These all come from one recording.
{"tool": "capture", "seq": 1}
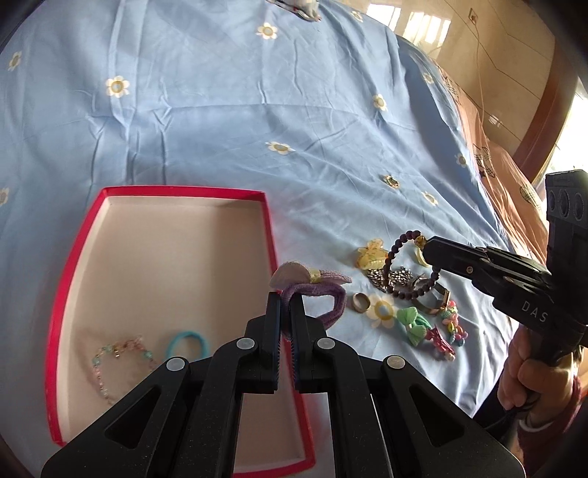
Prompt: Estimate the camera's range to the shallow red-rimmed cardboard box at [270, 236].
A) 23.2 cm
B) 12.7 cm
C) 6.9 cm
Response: A

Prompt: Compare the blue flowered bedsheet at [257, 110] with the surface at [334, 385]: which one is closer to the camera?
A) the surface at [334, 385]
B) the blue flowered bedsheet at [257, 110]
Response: A

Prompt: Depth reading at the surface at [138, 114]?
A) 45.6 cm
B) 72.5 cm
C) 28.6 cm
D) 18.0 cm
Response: C

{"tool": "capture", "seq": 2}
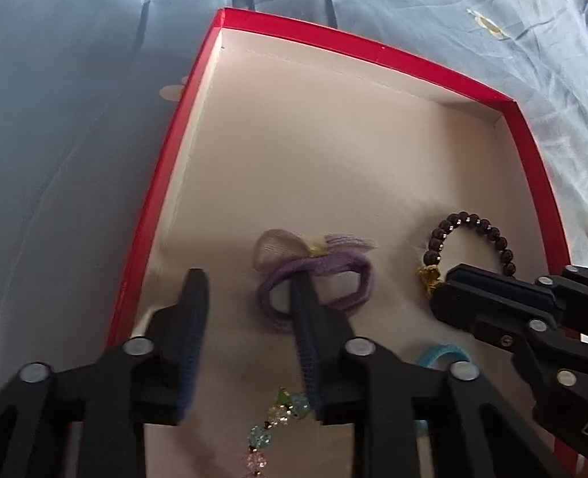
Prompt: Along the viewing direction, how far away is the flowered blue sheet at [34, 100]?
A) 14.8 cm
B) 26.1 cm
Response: A

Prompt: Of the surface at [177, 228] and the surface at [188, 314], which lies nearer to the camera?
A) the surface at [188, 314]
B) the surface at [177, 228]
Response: A

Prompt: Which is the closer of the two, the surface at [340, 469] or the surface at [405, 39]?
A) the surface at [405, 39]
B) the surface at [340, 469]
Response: B

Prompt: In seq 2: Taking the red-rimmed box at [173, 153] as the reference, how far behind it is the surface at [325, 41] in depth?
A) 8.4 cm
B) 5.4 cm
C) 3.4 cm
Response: B

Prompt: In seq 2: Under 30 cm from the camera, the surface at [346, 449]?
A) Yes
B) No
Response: A

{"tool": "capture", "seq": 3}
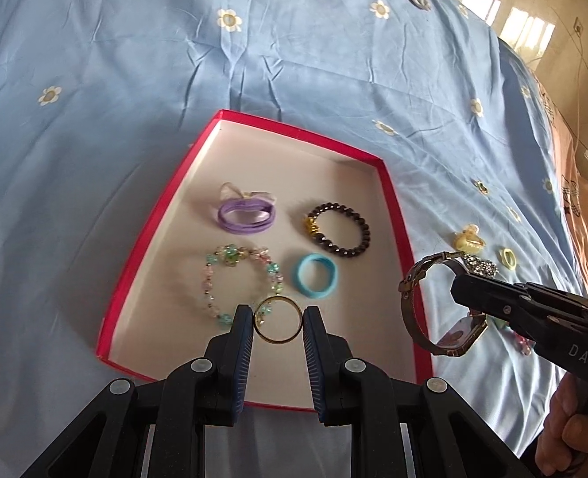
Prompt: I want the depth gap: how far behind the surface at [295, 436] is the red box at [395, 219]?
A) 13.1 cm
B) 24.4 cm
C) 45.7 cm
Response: A

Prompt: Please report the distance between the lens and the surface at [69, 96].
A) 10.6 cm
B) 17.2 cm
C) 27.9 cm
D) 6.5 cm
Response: C

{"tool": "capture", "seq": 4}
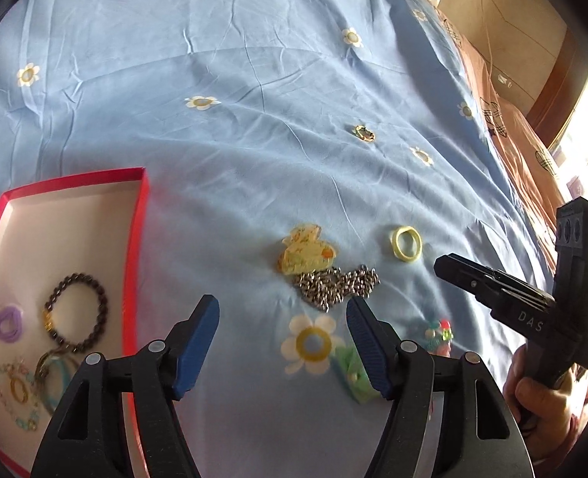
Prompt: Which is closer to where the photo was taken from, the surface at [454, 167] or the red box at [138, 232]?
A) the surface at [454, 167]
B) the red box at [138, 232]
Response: B

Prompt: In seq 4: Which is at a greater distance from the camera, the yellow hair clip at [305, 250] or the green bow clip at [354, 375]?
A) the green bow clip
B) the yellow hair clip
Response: B

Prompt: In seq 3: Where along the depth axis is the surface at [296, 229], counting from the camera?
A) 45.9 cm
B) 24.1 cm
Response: B

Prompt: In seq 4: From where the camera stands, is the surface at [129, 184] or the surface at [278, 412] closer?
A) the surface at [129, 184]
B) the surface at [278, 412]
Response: B

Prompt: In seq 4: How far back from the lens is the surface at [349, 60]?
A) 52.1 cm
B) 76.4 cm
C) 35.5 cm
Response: C

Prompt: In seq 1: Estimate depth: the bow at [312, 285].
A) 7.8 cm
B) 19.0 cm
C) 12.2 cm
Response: C

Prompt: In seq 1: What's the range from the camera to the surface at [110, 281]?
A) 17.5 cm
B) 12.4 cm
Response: A

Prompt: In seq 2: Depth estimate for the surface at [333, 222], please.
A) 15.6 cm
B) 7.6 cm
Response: A

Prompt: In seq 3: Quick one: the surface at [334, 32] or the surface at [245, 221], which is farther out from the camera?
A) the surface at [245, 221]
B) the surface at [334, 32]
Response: B

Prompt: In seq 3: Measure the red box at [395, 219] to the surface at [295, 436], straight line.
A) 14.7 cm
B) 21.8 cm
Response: B

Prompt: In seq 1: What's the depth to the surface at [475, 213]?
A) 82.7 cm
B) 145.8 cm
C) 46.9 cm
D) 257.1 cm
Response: C

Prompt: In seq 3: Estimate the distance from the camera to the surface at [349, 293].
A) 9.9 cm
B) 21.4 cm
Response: B

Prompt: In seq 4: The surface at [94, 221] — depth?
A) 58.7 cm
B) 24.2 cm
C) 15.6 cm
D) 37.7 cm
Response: C

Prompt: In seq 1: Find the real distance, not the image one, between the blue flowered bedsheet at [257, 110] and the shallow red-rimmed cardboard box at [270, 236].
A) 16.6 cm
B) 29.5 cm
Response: B

